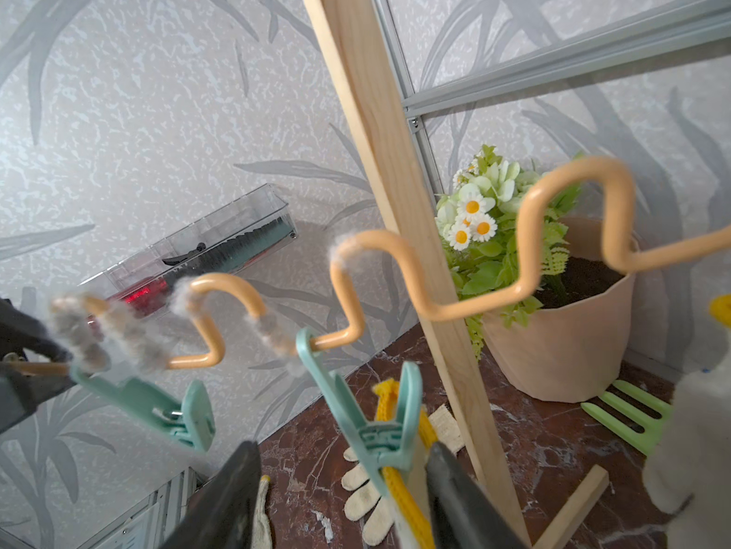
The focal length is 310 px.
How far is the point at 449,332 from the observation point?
197 millimetres

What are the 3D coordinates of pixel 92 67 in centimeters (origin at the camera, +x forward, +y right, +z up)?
(41.1, -38.6, 27.3)

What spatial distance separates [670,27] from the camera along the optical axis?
27.8 cm

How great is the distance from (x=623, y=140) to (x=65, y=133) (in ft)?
2.361

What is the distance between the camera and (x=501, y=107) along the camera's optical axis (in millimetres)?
476

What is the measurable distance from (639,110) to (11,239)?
81.3 cm

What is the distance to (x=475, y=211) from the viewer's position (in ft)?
0.927

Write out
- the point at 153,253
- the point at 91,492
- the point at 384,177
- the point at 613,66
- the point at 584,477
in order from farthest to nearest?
the point at 91,492 → the point at 153,253 → the point at 584,477 → the point at 613,66 → the point at 384,177

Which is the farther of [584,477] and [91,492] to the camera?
[91,492]

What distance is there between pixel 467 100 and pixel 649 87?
8.03 inches

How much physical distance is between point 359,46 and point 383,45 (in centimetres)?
1.1

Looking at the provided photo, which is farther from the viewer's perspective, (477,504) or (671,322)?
(671,322)

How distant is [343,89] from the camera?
0.446 feet

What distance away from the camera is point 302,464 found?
1.769ft

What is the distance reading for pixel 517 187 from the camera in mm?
324

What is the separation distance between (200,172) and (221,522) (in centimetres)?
54.7

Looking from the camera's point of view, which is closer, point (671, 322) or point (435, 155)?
point (671, 322)

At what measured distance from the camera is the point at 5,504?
50.5cm

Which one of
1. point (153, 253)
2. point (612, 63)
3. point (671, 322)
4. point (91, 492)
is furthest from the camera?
point (91, 492)

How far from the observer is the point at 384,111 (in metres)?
0.143

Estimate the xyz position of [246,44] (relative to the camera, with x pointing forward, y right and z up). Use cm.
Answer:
(48.8, -19.1, 34.3)

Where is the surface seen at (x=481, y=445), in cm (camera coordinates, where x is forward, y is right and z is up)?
(23.7, 8.3, -11.6)

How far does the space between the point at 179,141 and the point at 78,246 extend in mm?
221
